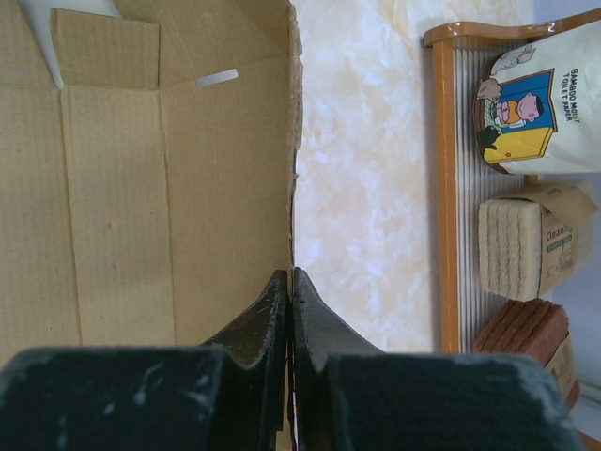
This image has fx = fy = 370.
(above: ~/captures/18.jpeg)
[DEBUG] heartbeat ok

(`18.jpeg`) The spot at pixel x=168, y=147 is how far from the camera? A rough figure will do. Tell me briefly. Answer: Looks like 21 centimeters.
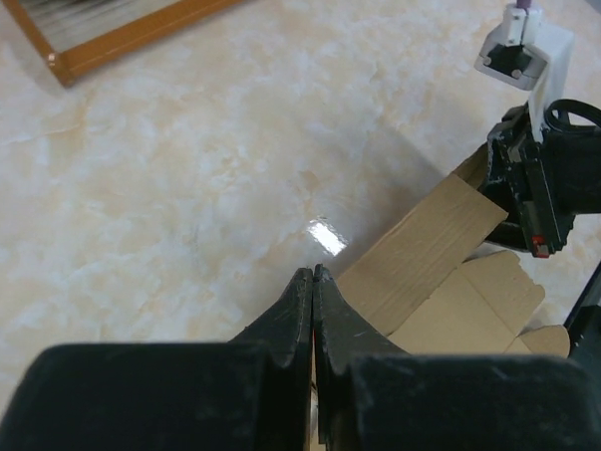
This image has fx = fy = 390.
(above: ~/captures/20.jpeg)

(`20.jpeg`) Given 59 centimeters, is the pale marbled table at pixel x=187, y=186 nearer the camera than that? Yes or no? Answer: Yes
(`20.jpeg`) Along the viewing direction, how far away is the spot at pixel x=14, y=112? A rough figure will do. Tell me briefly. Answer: 32 centimeters, roughly.
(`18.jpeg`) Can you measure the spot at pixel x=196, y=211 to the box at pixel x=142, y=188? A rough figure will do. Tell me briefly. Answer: Roughly 3 centimeters.
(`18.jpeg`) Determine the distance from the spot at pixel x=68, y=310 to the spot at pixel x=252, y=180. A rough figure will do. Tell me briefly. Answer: Approximately 12 centimeters.
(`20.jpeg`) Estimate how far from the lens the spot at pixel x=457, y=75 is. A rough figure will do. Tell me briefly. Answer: It's roughly 41 centimeters from the lens.
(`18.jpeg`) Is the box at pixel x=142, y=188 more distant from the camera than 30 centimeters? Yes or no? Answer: No
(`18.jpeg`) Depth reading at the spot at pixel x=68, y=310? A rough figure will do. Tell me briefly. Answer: Roughly 19 centimeters from the viewpoint.
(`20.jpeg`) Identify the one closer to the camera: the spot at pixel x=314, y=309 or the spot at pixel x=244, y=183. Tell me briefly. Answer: The closer one is the spot at pixel x=314, y=309.
